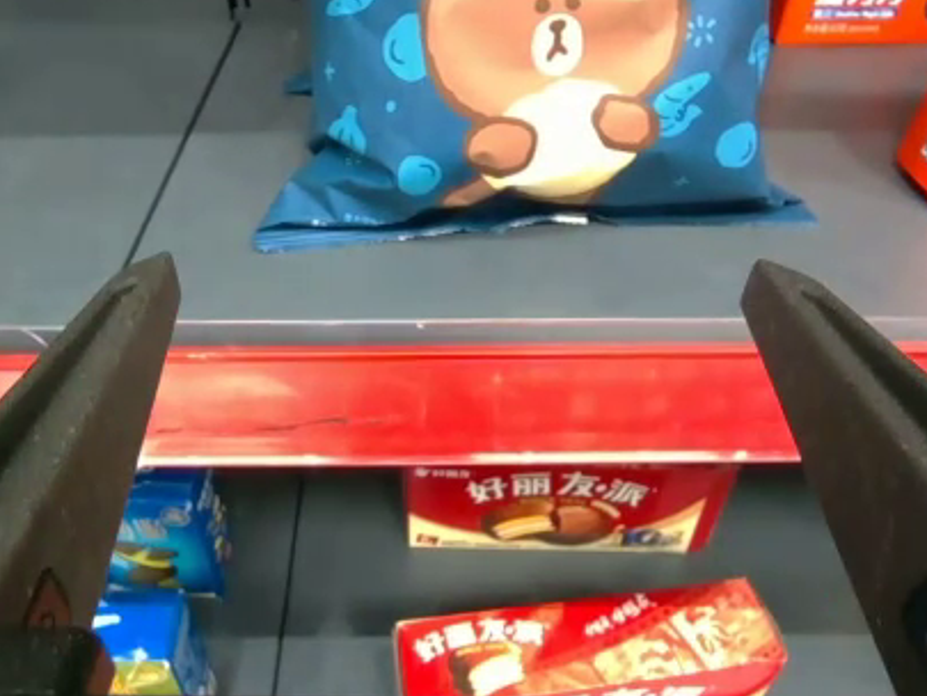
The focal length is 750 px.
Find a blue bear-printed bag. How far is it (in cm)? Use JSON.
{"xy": [541, 49], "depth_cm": 23.6}
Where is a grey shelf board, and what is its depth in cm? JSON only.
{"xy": [367, 582], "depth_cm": 54.8}
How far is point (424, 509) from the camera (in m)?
0.543
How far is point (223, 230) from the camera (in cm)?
28.5
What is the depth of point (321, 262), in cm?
26.7
